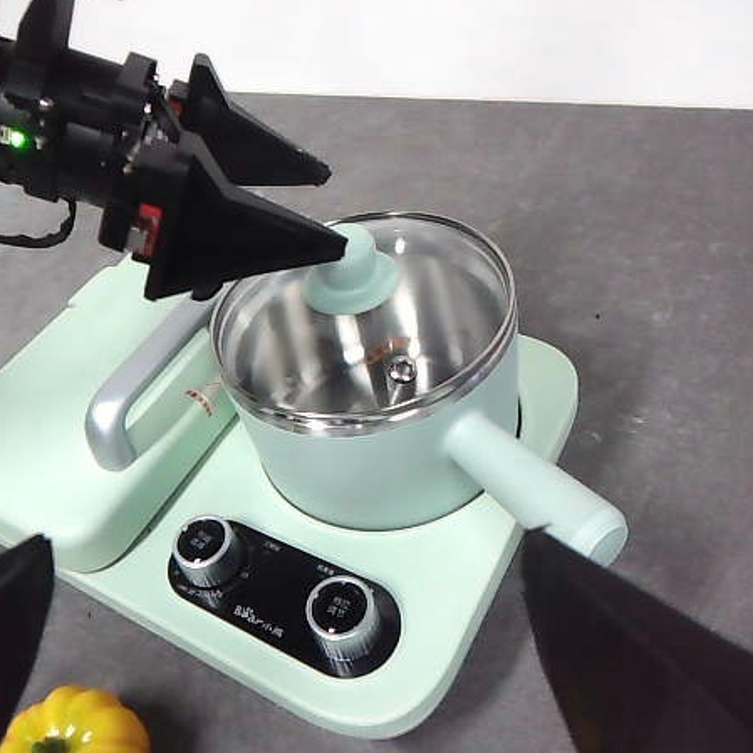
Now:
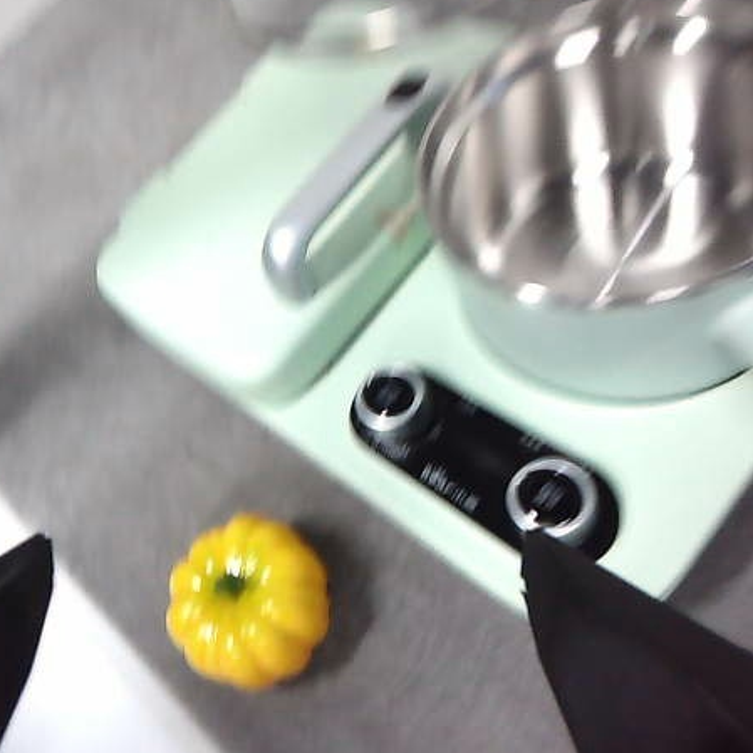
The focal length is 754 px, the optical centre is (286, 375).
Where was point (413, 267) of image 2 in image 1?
[221, 438]
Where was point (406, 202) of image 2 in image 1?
[212, 381]
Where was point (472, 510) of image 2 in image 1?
[277, 640]
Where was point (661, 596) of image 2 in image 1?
[438, 690]
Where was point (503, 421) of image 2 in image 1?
[301, 551]
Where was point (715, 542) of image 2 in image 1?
[488, 652]
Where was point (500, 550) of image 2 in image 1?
[305, 670]
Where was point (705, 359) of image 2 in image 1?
[446, 481]
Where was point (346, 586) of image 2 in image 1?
[170, 750]
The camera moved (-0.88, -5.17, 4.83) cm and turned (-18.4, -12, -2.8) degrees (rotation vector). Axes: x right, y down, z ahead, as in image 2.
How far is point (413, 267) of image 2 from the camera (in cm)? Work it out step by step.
Same point in image 1: (221, 438)
Lens distortion: small
Without the rotation = (221, 438) rotated by (18.4, 12, 2.8) degrees = (384, 192)
Disparity in y = 192 − 267 = -75 px
Pixels from centre = 192 − 375 = -183 px
Depth = (focal length × move down − pixels from centre × move ahead) / disparity = (754 × (-5.17) − (-183) × 4.83) / (-75) = (-3898.18 − (-883.89)) / (-75) = -3014.29 / (-75) = 40.2 cm
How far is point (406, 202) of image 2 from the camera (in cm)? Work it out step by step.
Same point in image 1: (212, 381)
Lens distortion: small
Without the rotation = (212, 381) rotated by (18.4, 12, 2.8) degrees = (378, 130)
Disparity in y = 130 − 202 = -72 px
Pixels from centre = 130 − 375 = -245 px
Depth = (focal length × move down − pixels from centre × move ahead) / disparity = (754 × (-5.17) − (-245) × 4.83) / (-72) = (-3898.18 − (-1183.35)) / (-72) = -2714.83 / (-72) = 37.7 cm
